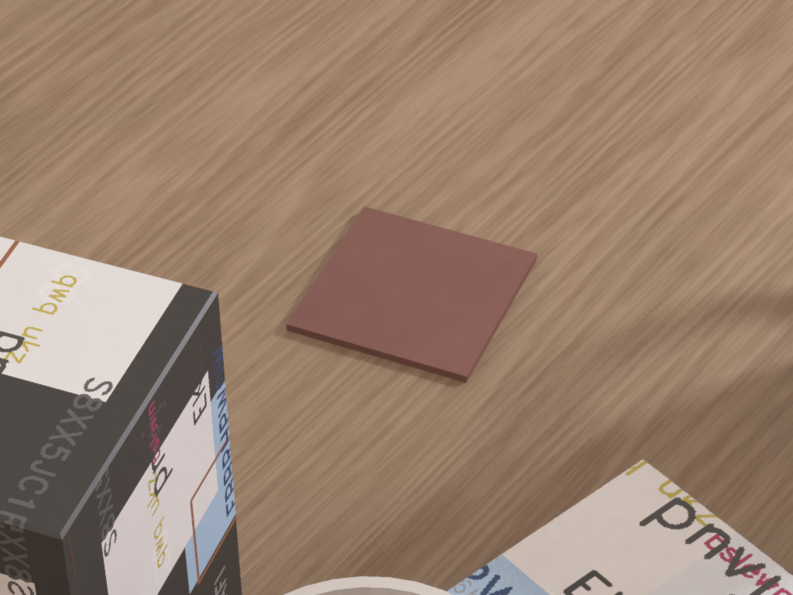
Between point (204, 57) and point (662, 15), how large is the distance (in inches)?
6.04

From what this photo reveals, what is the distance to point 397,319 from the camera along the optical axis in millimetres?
735

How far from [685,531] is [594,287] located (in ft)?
0.411

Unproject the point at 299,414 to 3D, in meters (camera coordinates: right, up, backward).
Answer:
(-0.027, -0.033, -0.711)

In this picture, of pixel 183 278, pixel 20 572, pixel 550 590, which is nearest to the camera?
pixel 20 572

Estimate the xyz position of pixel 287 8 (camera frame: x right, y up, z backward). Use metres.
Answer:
(-0.037, 0.097, -0.851)

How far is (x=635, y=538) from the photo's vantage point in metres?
0.640

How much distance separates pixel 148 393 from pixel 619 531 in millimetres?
163

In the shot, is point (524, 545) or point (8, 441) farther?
point (524, 545)

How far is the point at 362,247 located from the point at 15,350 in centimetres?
23.5

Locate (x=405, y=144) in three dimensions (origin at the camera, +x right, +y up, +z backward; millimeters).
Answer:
(3, 48, -798)

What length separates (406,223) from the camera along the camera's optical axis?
766 millimetres

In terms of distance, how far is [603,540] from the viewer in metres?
0.639

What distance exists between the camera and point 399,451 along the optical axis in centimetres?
70.1

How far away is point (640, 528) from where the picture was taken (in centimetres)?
64.2

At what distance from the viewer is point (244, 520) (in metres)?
0.682

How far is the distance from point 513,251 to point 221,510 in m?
0.196

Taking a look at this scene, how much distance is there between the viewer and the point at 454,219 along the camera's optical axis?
771mm

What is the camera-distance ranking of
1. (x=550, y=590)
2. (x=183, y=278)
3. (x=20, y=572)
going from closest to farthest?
(x=20, y=572) → (x=550, y=590) → (x=183, y=278)

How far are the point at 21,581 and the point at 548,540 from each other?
0.561 ft

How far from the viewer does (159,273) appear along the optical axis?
0.755 metres

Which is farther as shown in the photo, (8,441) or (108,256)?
(108,256)
